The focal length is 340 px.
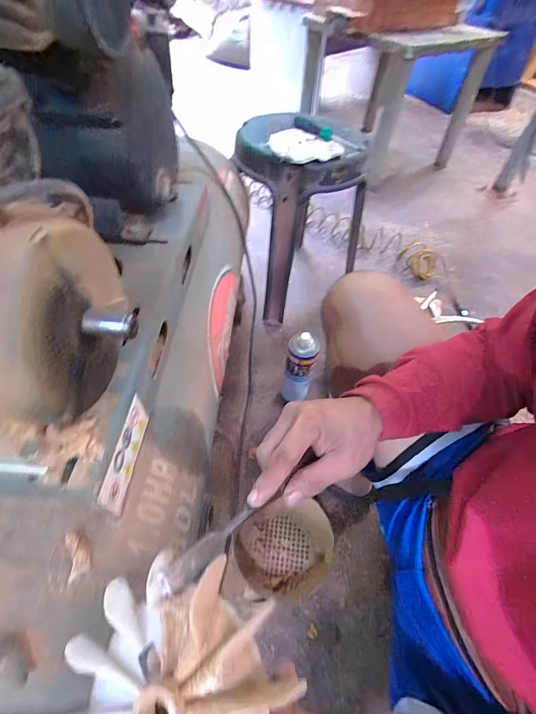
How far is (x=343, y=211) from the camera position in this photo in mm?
1321

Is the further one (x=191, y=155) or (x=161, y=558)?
(x=191, y=155)

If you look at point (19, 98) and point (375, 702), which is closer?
point (19, 98)

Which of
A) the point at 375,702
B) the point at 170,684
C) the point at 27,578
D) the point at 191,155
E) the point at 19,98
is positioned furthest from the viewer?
the point at 191,155

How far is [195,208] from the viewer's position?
0.58 metres

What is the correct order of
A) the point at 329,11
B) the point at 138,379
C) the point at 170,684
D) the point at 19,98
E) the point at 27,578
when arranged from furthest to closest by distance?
the point at 329,11 → the point at 138,379 → the point at 27,578 → the point at 19,98 → the point at 170,684

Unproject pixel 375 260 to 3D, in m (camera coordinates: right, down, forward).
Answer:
(0.396, -0.355, 1.250)

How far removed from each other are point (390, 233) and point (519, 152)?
826 millimetres

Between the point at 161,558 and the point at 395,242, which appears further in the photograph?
the point at 395,242

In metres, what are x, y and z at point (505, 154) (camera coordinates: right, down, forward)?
(1.323, -1.132, 1.893)

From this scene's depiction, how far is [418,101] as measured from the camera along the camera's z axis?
78.91 inches

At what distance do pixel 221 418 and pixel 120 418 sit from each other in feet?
1.61

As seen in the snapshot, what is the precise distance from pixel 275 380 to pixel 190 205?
1.549 ft

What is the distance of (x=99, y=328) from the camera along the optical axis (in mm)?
242

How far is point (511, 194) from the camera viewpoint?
1612 millimetres

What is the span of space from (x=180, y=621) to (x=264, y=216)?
1329 mm

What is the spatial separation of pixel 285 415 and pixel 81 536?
0.20 meters

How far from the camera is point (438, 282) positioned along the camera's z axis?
1182 mm

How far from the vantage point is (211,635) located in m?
0.20

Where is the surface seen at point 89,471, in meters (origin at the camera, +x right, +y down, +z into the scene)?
(-0.142, 0.091, 0.270)

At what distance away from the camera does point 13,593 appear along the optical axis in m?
0.25

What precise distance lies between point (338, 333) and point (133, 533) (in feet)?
1.15

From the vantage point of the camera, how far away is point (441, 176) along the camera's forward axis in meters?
1.81
